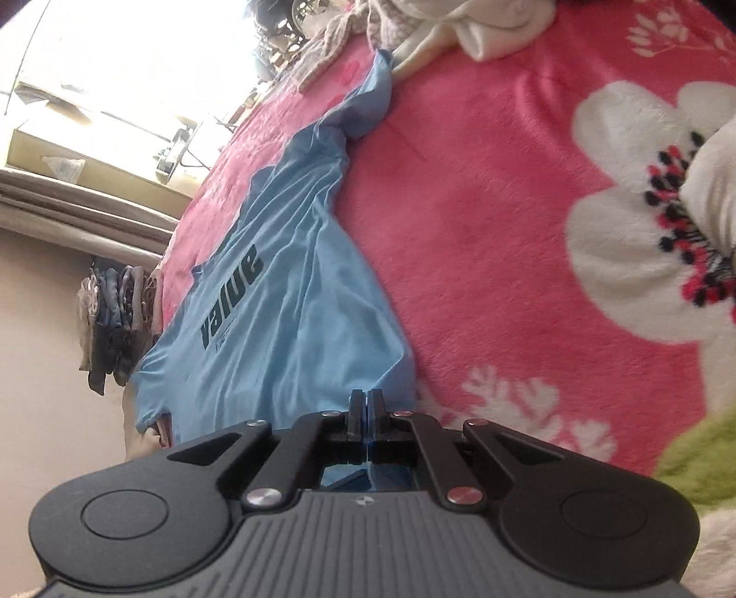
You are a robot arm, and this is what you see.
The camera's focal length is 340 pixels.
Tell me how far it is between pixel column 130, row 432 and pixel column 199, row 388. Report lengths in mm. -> About 330 mm
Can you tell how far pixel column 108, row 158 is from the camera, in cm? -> About 152.5 cm
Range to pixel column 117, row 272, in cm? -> About 72.0 cm
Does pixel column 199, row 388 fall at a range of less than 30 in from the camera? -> Yes
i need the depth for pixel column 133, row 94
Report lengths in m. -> About 1.794 m
